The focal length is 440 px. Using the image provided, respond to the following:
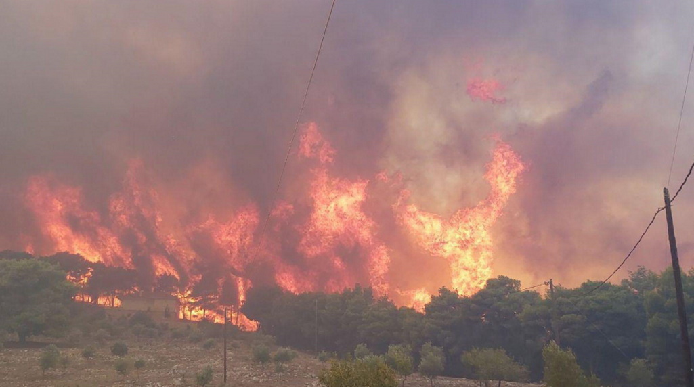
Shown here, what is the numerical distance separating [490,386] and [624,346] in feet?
71.1

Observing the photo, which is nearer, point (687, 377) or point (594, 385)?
point (687, 377)

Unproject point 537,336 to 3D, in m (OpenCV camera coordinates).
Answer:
(32.07, 24.05, 74.50)

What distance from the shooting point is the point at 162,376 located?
62.2 meters

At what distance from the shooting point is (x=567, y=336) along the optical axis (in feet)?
233

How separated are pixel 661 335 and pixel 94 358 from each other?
86.8 m

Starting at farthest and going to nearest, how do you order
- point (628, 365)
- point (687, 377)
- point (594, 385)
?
point (628, 365), point (594, 385), point (687, 377)

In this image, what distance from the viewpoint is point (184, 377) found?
61.3 metres

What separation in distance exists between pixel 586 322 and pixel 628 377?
413 inches

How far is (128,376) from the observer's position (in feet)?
206

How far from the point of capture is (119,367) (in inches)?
2378

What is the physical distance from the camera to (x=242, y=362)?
7994cm

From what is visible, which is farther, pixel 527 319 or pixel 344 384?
pixel 527 319

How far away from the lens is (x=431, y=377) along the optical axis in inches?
2889

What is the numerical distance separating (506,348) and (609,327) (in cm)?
1725

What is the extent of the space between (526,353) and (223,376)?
50.4 meters

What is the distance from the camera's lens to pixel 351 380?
25.7 metres

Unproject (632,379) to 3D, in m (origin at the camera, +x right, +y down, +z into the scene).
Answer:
(39.25, 25.62, 60.94)

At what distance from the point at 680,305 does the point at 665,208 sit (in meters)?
5.39

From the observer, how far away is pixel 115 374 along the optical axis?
63.6 m

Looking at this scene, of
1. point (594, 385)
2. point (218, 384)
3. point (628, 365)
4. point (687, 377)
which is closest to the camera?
point (687, 377)

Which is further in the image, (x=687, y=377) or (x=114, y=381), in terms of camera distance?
(x=114, y=381)

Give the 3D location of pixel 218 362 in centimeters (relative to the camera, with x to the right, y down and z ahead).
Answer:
(-2224, 2920, 7669)
